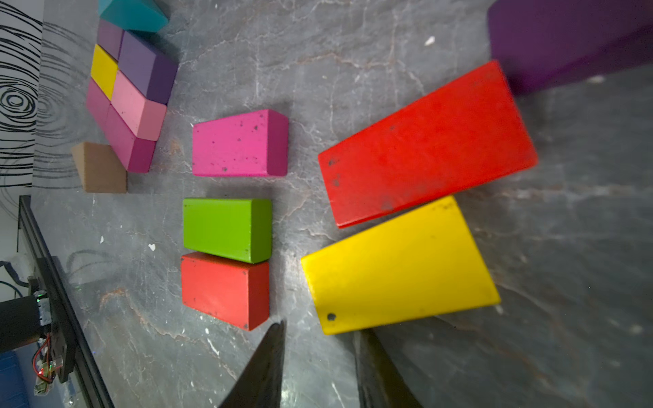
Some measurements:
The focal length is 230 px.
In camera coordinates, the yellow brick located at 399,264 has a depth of 7 centimeters.
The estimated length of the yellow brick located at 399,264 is 6 centimeters.
